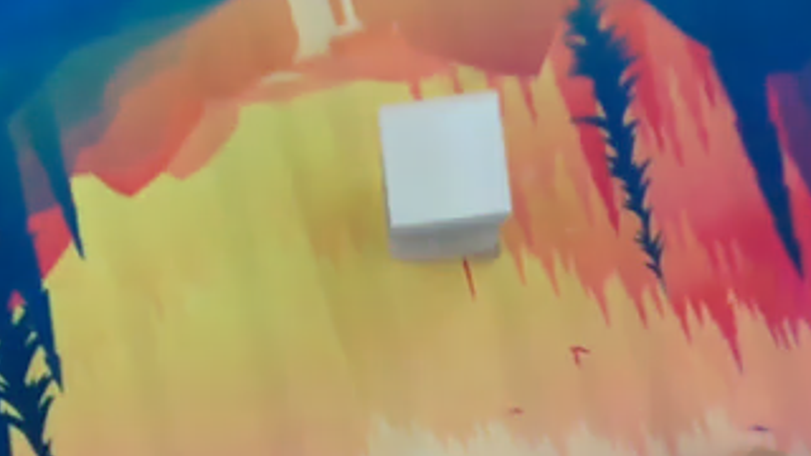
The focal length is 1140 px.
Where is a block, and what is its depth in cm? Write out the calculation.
Location: (444, 163)
Endpoints: (386, 183), (507, 171)
Size in pixels = sqrt((507 - 386)^2 + (183 - 171)^2) = 122 px
True size ≈ 2.8 cm
Depth = focal length * true size / size in pixels = 1140 * 2.8 / 122 = 26.2 cm
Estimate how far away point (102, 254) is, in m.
0.360
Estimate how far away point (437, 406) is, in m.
0.354
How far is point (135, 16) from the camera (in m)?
0.360
